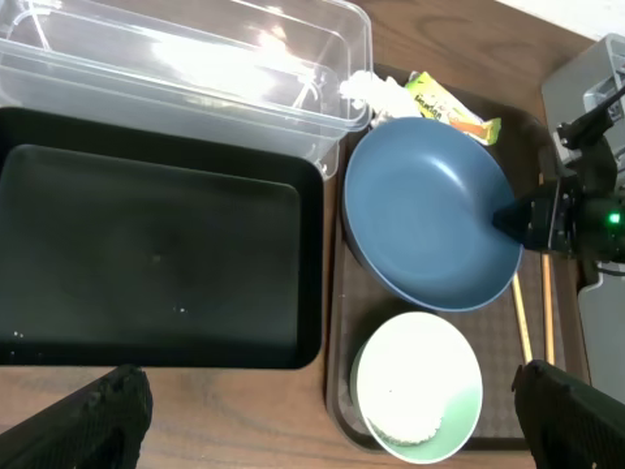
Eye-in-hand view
On which side, left or right, of the fingers is the black tray at column 125, row 253?
a: right b: left
Answer: b
Along the gripper's pointing direction, how far is the fingertip plane from the black tray at column 125, row 253?
a: 54.5 centimeters b: 35.8 centimeters c: 83.0 centimeters d: 23.5 centimeters
Answer: d
